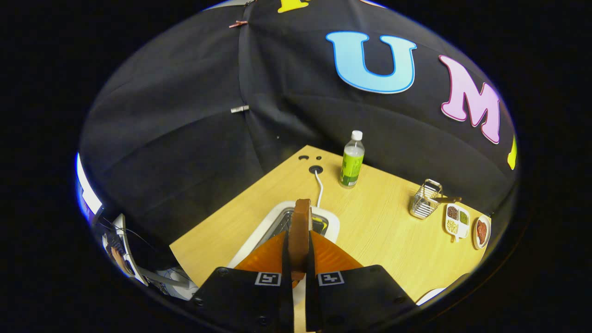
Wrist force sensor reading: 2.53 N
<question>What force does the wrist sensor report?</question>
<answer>The wrist sensor reports a force of 2.53 N.</answer>
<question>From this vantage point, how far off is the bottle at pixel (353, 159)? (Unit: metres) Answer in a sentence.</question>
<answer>I'd estimate 0.440 meters.</answer>
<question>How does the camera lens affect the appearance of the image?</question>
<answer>The wide-angle lens gives the image a curved, fisheye appearance with black areas around its edges.</answer>
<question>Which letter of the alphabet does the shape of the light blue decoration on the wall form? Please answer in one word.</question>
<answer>U</answer>
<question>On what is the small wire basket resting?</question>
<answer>The small wire basket is resting on the wooden table.</answer>
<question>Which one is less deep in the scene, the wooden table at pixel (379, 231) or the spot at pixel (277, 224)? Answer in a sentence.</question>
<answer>That's the spot at pixel (277, 224).</answer>
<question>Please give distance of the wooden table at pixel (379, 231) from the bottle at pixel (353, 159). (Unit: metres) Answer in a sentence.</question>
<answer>That's roughly 0.258 meters.</answer>
